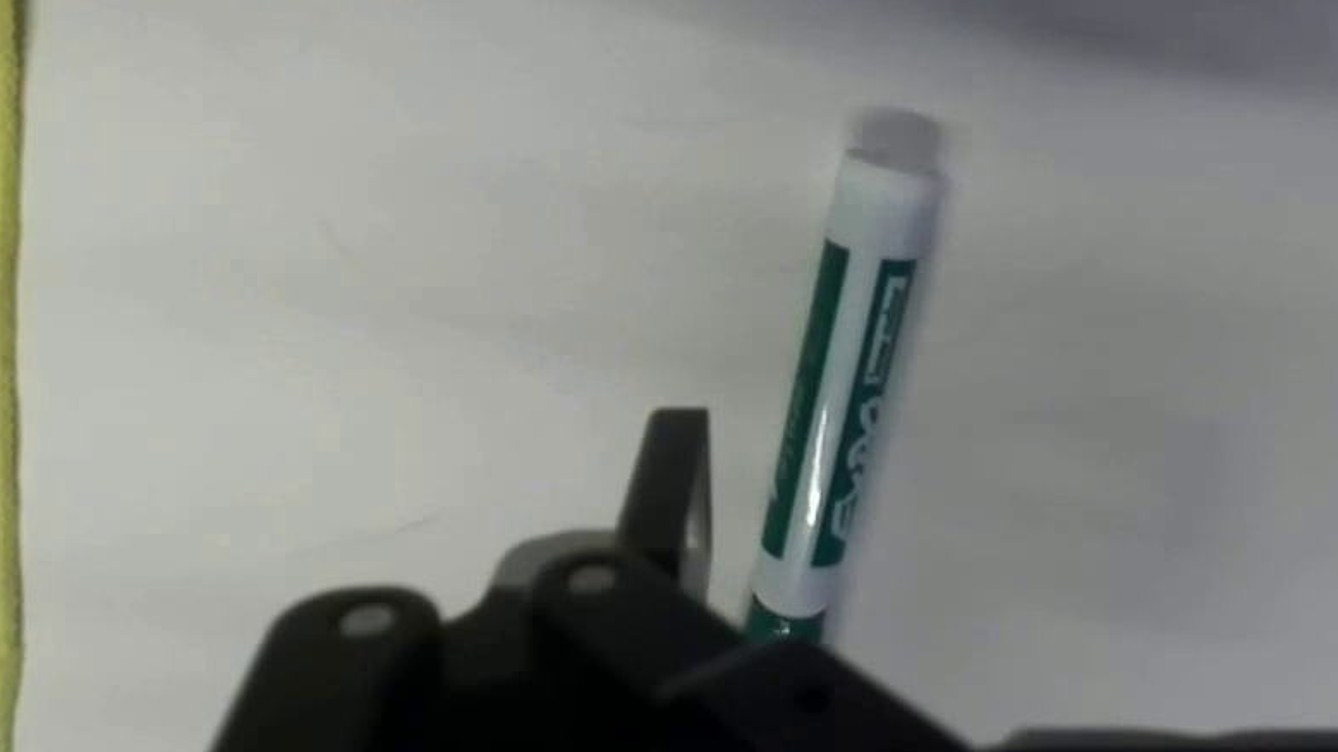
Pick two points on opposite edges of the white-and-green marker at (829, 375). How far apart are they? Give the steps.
True span ≈ 1.8 cm
Opposite edges: (796, 368), (889, 388)
Apparent span = √((889 − 796)² + (388 − 368)²) = 95 px
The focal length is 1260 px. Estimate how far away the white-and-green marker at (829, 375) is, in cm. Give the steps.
Depth = focal length × true span / apparent span = 1260 × 1.8 / 95 = 23.9 cm
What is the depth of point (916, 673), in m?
0.28
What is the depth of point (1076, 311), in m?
0.26
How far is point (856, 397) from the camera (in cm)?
24.2
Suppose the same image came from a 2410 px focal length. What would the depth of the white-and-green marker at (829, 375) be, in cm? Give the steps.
Depth = focal length × true span / apparent span = 2410 × 1.8 / 95 = 45.7 cm
